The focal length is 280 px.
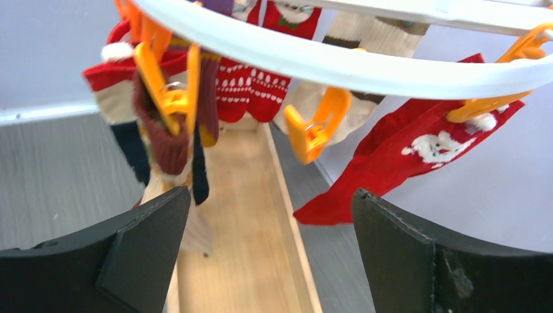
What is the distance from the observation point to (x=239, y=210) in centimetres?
56.7

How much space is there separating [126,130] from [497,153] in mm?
477

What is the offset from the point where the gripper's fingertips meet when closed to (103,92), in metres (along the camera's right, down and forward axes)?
(-0.120, -0.067, 0.054)

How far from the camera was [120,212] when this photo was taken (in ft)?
1.646

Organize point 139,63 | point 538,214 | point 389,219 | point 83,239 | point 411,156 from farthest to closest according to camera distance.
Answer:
1. point 538,214
2. point 411,156
3. point 139,63
4. point 389,219
5. point 83,239

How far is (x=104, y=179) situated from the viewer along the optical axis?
52.7cm

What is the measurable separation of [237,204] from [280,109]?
0.686ft

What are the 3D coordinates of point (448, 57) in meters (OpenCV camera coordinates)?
(0.268, -0.157, 0.427)

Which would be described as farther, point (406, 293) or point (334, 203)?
point (334, 203)

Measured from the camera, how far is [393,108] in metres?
0.519

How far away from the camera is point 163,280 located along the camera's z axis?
11.7 centimetres

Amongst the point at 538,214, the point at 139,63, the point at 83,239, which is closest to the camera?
the point at 83,239

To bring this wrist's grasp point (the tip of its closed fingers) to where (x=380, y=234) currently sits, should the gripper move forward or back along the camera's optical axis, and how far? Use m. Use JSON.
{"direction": "back", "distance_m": 0.039}

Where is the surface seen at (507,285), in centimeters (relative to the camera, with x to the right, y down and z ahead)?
(4.4, 2.3, 5.2)

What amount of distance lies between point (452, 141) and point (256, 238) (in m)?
0.395

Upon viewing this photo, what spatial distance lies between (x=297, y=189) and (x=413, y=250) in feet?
1.860

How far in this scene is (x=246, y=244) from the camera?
1.752 ft

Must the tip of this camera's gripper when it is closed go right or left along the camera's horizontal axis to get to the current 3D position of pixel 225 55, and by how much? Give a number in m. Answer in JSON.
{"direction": "left", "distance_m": 0.018}

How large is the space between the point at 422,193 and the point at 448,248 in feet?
1.639

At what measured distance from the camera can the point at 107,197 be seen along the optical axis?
510 millimetres

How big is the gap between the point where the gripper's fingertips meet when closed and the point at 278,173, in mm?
443

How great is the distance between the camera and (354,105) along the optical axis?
432mm

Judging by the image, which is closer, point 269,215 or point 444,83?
point 444,83

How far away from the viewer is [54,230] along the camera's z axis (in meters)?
0.455

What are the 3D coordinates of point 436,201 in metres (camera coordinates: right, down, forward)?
(0.287, 0.073, 0.493)

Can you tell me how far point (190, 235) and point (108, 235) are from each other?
0.240 m

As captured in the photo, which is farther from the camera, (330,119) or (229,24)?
(330,119)
